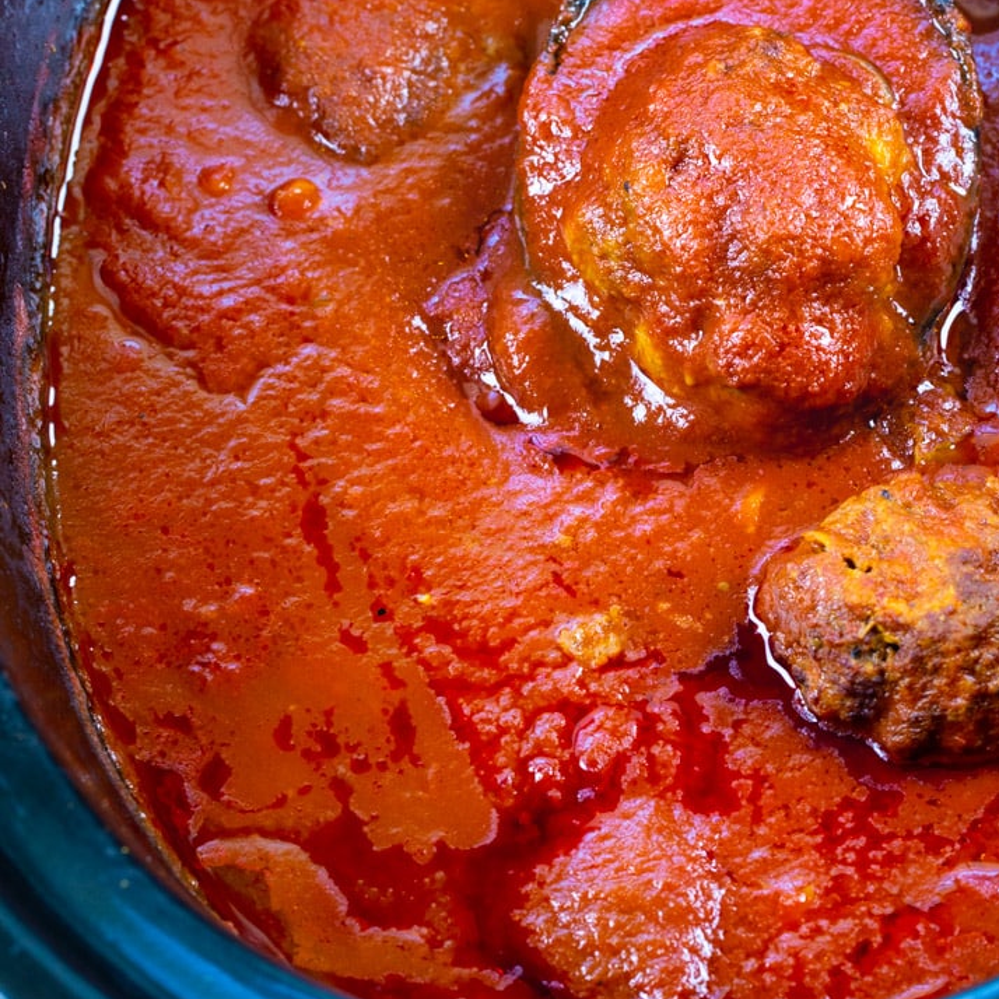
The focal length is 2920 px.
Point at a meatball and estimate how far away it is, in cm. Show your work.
Position in the image: (752, 220)
Opposite edges: (676, 31), (827, 409)
Size in pixels = √((827 − 676)² + (409 − 31)²) = 407 px
Physical size ≈ 6.2 cm
Depth = focal length × physical size ÷ size in pixels = 2920 × 6.2 ÷ 407 = 44.5 cm
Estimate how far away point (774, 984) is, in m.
0.417
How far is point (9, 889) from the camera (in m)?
0.371
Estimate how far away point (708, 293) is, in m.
0.444
